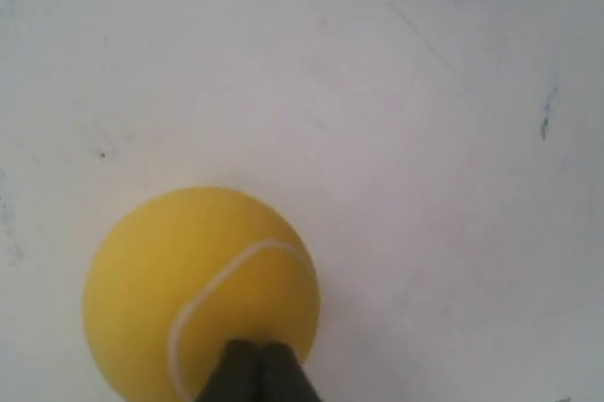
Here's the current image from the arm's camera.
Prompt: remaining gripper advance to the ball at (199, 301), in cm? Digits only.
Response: 1.1

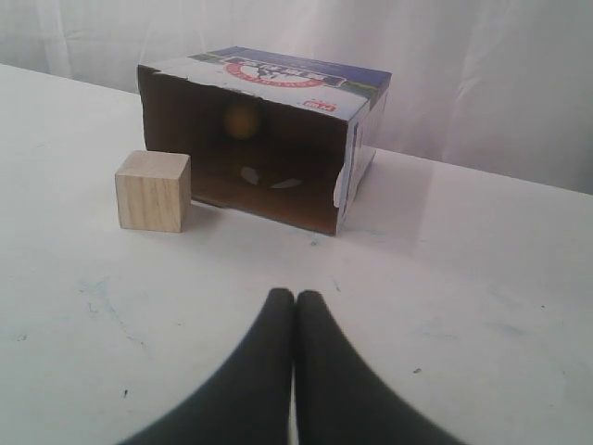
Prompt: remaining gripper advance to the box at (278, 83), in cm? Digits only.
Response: 40.5

